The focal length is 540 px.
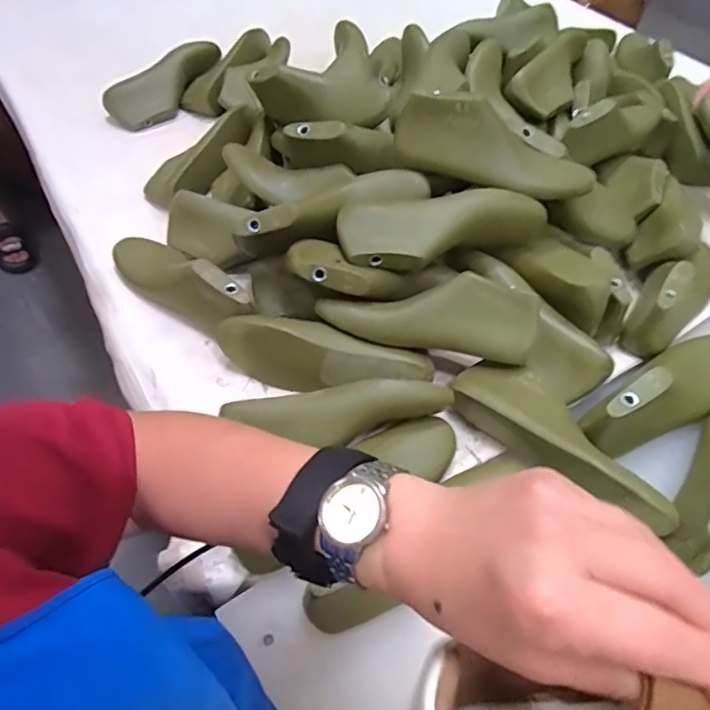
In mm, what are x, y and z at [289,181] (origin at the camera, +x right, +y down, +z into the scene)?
(-91, -242, 757)

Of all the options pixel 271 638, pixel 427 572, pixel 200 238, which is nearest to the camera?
pixel 427 572

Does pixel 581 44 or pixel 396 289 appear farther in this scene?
pixel 581 44

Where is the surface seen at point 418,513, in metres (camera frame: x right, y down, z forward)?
(0.027, 0.067, 0.230)

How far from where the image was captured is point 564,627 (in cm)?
16.9

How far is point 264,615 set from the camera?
508mm

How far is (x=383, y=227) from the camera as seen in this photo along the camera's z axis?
0.641 m

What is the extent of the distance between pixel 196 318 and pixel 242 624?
0.358 meters

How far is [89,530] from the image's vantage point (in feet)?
0.887

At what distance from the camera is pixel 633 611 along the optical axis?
0.170m

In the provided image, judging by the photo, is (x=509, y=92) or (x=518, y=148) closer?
(x=518, y=148)

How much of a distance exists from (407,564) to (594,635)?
2.91 inches

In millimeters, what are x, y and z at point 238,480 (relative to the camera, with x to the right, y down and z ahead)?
(-64, 70, 300)

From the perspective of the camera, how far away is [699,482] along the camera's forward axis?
57.3 cm

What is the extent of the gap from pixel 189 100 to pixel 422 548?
1.011 meters

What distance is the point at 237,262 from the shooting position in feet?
2.524

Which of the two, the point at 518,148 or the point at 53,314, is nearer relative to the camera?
the point at 518,148

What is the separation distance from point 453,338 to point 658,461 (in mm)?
268

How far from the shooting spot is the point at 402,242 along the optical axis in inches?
25.15

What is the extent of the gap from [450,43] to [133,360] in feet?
2.294

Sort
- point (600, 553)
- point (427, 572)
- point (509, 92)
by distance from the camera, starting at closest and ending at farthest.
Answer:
1. point (600, 553)
2. point (427, 572)
3. point (509, 92)

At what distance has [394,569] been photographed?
22.3 centimetres

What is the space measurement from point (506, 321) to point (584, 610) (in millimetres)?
470
